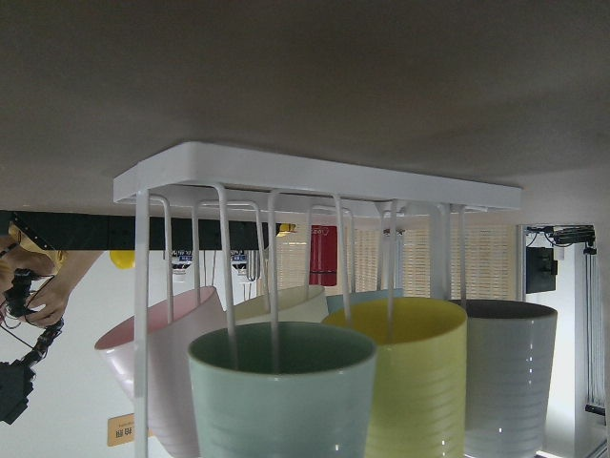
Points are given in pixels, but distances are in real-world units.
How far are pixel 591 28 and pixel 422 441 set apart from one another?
0.185m

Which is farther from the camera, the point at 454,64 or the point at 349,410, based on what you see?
the point at 349,410

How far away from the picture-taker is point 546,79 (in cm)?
10.1

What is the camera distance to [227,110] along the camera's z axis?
5.00 inches

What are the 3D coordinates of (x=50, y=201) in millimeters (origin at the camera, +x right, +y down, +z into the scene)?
(-231, -27, 401)

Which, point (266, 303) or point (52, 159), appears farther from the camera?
point (266, 303)

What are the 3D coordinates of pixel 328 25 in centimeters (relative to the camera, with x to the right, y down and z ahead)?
(0.4, -3.6, 7.8)

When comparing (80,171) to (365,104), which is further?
(80,171)

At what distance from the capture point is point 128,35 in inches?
3.21

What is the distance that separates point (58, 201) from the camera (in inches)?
15.77

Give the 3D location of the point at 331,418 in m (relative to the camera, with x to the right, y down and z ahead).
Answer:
(0.009, 0.064, 0.151)

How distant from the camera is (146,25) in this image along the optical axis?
0.256 ft

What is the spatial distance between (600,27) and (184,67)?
0.080m

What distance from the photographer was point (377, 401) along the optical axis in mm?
205

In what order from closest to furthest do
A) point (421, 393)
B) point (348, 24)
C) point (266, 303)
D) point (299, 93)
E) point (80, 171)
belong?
point (348, 24)
point (299, 93)
point (421, 393)
point (80, 171)
point (266, 303)

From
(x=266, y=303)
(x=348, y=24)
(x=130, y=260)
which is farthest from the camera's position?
(x=130, y=260)

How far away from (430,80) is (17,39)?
86mm

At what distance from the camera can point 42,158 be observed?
0.201 meters

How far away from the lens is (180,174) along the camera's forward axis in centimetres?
16.7

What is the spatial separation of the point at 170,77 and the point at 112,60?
13 mm

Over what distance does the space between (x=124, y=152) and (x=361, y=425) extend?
14.4 cm

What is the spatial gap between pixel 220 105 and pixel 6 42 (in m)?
0.051

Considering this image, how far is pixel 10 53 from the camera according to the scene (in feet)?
0.294
